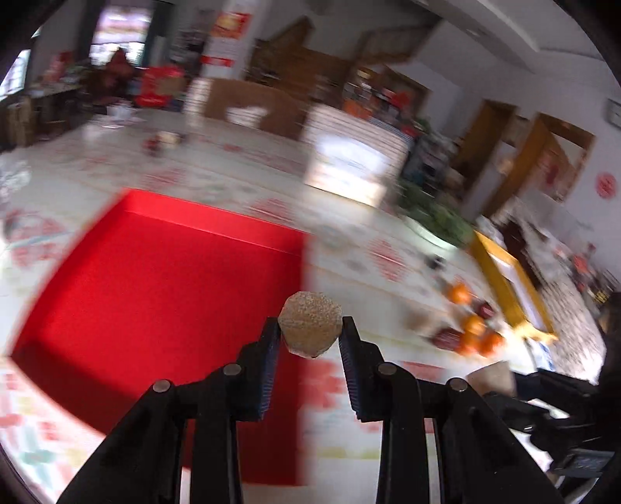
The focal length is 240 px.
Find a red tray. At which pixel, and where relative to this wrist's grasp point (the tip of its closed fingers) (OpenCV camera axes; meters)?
(155, 295), offset (-0.136, -0.005, 0.048)

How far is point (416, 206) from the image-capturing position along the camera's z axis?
1.505 feet

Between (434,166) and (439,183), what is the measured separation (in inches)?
12.57

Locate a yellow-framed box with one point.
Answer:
(513, 282)

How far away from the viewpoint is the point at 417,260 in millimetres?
382

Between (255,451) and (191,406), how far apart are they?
9.8cm

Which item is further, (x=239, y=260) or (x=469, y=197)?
(x=469, y=197)

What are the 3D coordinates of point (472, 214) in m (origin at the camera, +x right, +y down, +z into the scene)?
(2.116, -0.616, 2.551)

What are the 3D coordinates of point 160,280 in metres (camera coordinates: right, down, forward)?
(-0.139, 0.017, 0.190)

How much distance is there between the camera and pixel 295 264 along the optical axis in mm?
267

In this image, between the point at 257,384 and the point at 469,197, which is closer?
the point at 257,384

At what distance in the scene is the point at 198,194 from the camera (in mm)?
307

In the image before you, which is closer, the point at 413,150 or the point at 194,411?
the point at 194,411

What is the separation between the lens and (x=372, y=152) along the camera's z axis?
42.3 centimetres

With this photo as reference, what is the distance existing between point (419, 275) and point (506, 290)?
0.24 metres

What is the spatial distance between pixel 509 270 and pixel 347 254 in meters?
0.64

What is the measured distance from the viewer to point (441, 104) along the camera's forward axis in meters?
3.48

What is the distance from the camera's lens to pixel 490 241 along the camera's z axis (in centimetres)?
54.6

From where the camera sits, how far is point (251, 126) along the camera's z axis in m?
0.79
